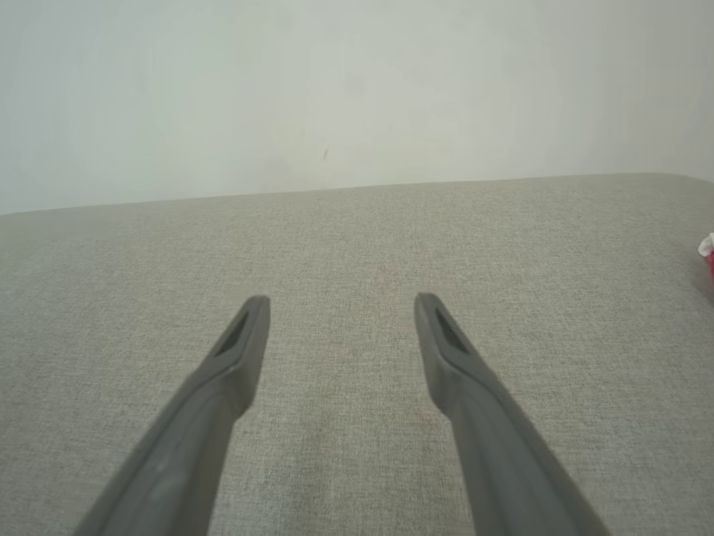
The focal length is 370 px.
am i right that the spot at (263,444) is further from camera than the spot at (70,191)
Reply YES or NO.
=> NO
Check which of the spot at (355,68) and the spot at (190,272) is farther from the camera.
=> the spot at (355,68)
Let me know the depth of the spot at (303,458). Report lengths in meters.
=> 0.158 meters
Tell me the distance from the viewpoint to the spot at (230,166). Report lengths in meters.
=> 0.629 meters
